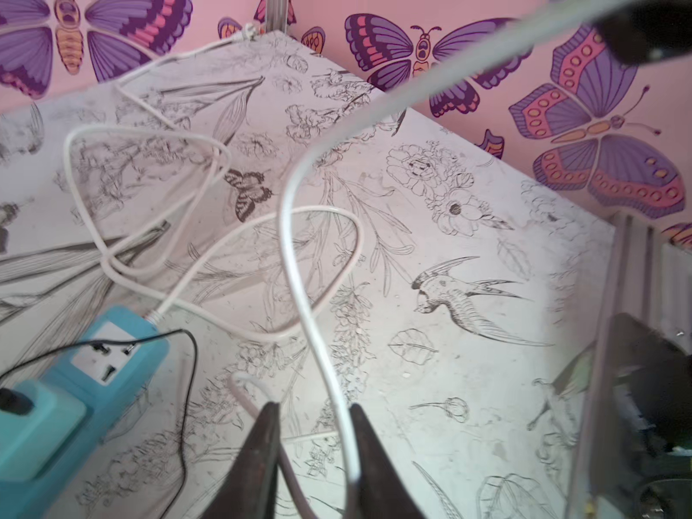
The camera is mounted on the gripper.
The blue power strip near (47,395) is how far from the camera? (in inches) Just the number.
5.5
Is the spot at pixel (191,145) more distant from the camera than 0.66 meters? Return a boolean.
false
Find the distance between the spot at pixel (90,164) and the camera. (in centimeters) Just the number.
31.3
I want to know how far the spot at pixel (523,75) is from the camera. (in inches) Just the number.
18.2
